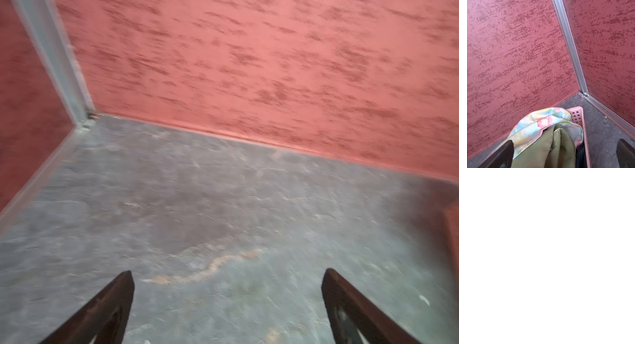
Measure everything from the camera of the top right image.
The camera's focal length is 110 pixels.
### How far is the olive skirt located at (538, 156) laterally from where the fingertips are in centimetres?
left by 4.9 centimetres

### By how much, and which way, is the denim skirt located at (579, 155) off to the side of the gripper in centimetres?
right by 3.7 centimetres

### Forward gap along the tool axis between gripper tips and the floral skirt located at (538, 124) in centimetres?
about 18.3 centimetres

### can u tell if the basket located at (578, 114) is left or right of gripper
right

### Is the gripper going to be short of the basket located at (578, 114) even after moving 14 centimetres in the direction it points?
yes

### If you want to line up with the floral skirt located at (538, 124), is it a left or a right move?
left

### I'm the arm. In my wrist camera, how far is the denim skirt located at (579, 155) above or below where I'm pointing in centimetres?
down by 16.4 centimetres

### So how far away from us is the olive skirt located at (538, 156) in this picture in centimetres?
about 20.5 centimetres

